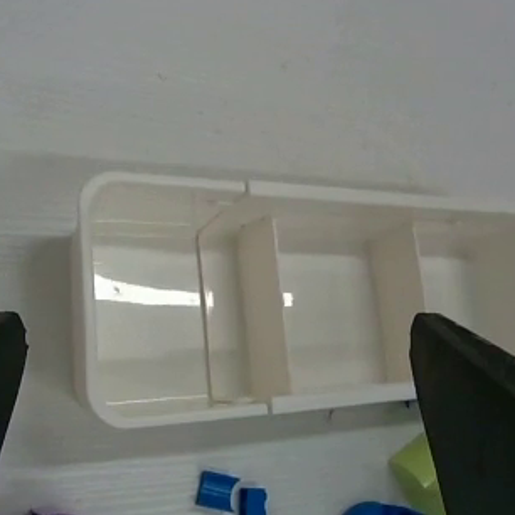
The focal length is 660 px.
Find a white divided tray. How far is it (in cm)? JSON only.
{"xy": [234, 297], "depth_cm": 33.4}
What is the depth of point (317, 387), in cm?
34.3
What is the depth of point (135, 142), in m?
0.333
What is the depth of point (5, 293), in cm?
28.6
